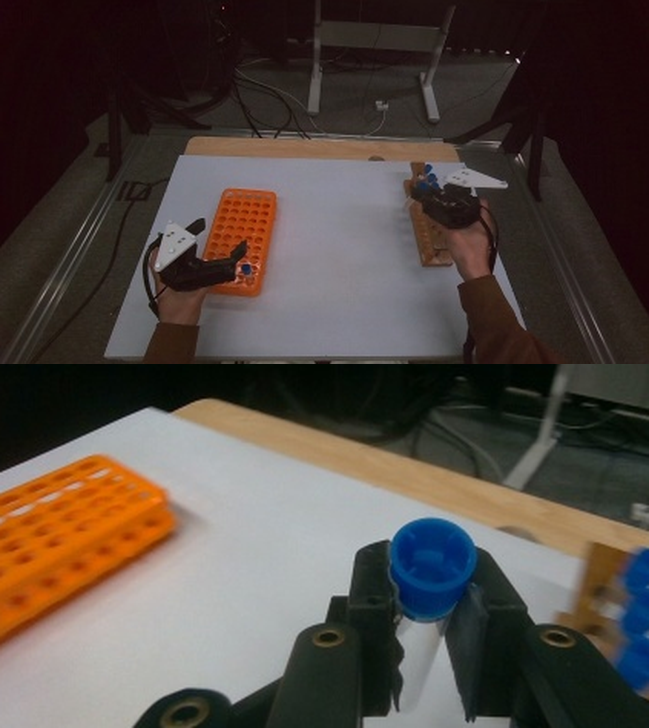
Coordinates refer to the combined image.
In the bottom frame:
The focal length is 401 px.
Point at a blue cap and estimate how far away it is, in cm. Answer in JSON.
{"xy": [432, 563], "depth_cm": 8.9}
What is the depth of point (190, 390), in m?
1.359
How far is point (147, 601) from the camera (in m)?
0.324
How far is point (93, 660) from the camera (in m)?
0.287
